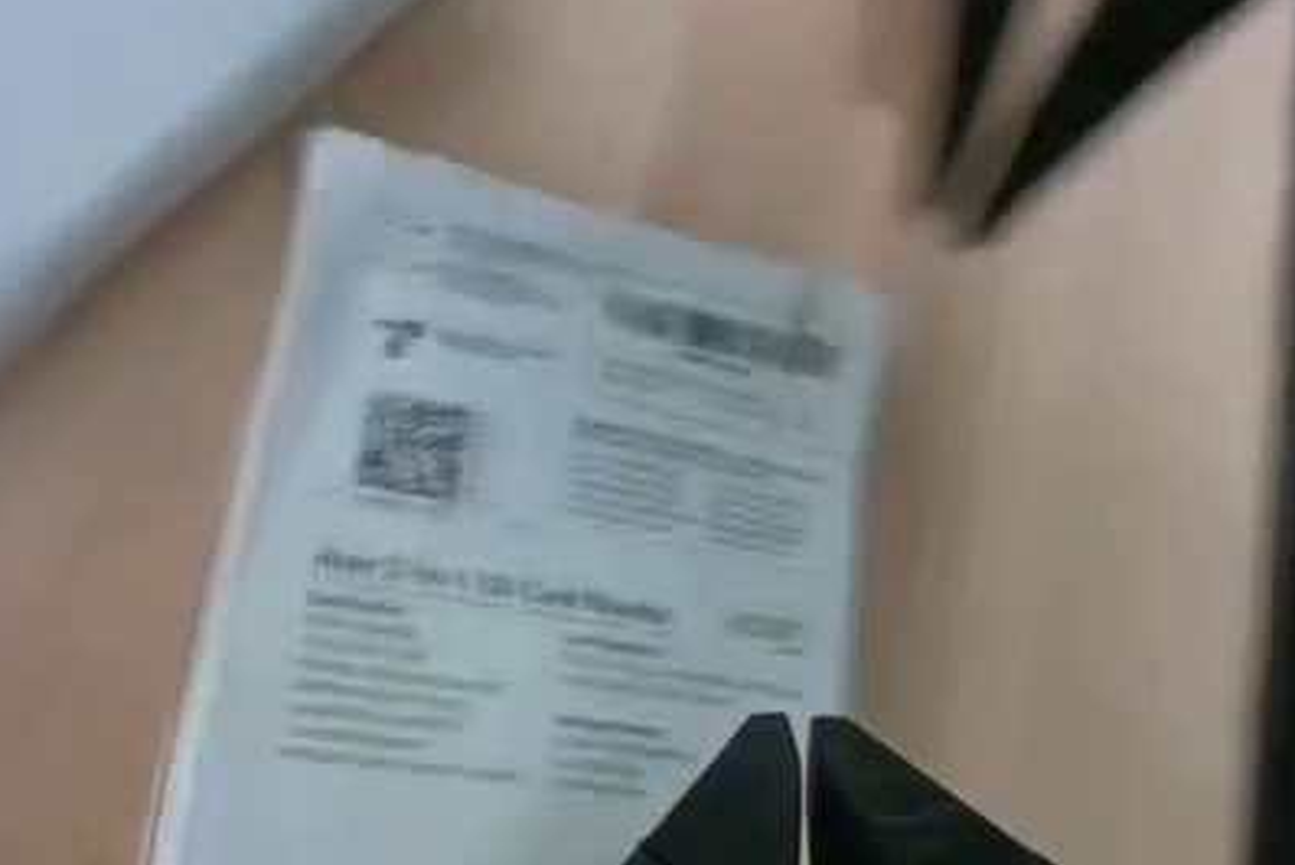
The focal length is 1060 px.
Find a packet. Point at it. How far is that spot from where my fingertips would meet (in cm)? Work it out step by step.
Where the fingertips would meet: at (804, 763), depth ≈ 11.0 cm
Packet: at (536, 540), depth ≈ 15.6 cm
Ahead = object depth - fingertip depth = 15.6 - 11.0 = 4.6 cm
Right of the fingertips ≈ -3.5 cm
Down from the fingertips ≈ -2.5 cm
Total distance = √(ahead² + right² + down²) = √(4.6² + (-3.5)² + (-2.5)²) = 6.3 cm
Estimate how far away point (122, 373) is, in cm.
13.8
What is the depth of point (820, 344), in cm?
18.1
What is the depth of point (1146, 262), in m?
0.21
